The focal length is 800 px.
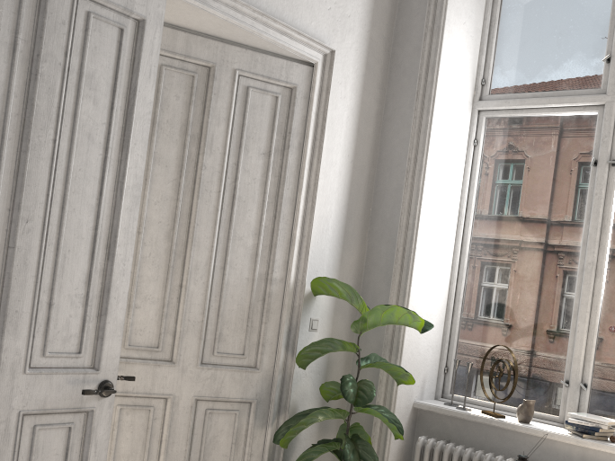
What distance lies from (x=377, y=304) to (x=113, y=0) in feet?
7.85

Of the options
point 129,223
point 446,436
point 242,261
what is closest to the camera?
point 129,223

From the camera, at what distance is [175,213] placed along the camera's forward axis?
4219 mm

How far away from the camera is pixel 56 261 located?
3.38 metres

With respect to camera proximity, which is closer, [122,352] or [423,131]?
[122,352]

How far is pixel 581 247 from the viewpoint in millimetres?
4688

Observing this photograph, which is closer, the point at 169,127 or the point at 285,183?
the point at 169,127

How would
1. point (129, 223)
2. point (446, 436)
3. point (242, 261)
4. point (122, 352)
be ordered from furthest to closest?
1. point (446, 436)
2. point (242, 261)
3. point (122, 352)
4. point (129, 223)

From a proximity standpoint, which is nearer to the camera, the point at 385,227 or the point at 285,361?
the point at 285,361

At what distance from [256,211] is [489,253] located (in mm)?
1593

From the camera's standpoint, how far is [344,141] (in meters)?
4.82

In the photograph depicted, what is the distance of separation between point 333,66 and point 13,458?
2696 millimetres

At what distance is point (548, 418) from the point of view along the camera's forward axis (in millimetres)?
4658

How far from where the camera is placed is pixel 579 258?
469 centimetres

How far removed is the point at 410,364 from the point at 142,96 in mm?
2314

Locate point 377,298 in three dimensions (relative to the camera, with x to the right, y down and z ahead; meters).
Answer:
(0.43, 0.43, 4.95)

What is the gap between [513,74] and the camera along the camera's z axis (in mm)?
5146

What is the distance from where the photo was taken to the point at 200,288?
14.0 ft

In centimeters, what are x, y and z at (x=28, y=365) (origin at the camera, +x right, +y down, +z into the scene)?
(-116, 56, 327)

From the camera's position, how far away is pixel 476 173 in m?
5.19

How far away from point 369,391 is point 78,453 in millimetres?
1515

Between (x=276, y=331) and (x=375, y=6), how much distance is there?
209cm

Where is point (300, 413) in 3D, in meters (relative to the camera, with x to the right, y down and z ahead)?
(-0.04, 1.02, 4.40)
